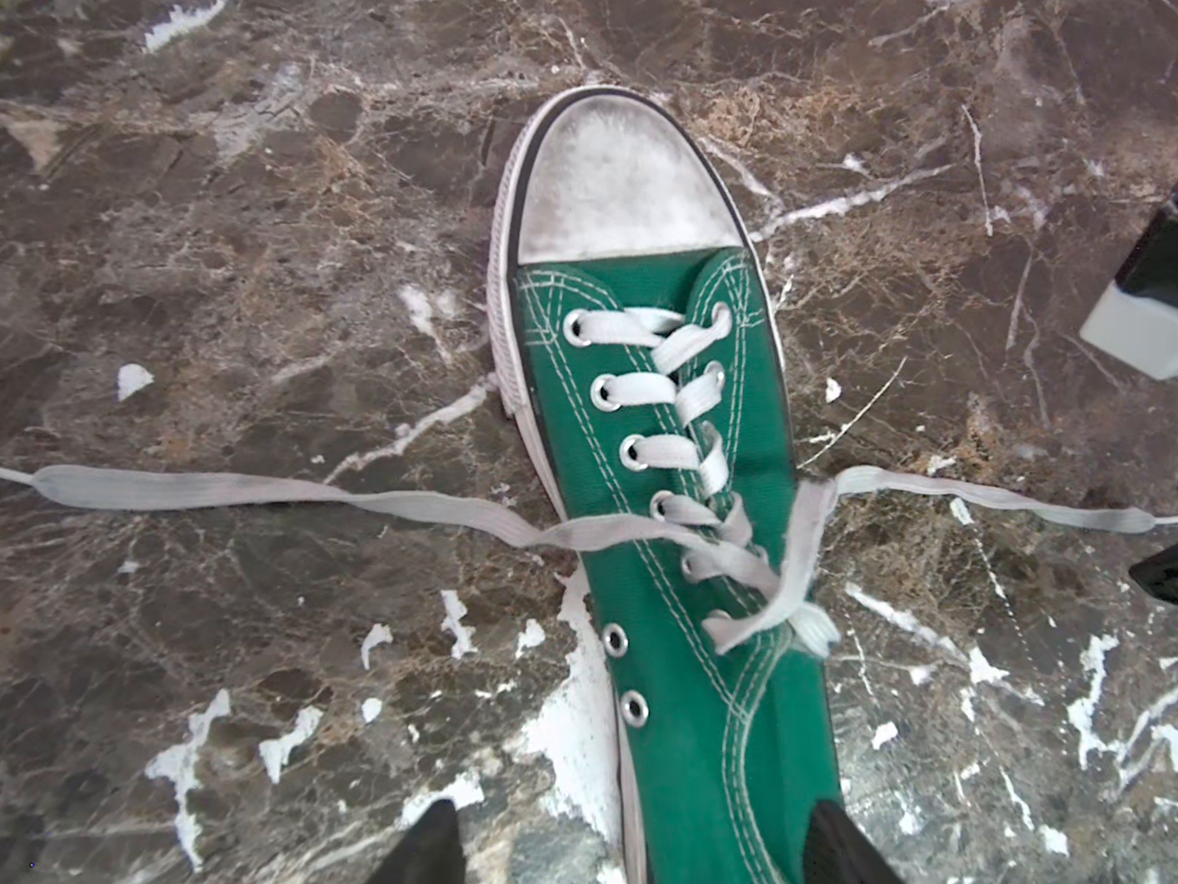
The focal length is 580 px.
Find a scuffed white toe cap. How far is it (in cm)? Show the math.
Position in the image: (626, 194)
Edge pixels: (617, 94), (630, 256)
Size in the image = sqrt((630 - 617)^2 + (256 - 94)^2) = 163 px
True size ≈ 4.7 cm
Depth = focal length * true size / size in the image = 580 * 4.7 / 163 = 16.7 cm
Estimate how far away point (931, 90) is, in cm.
24.8
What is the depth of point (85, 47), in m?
0.180
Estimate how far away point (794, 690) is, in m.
0.171
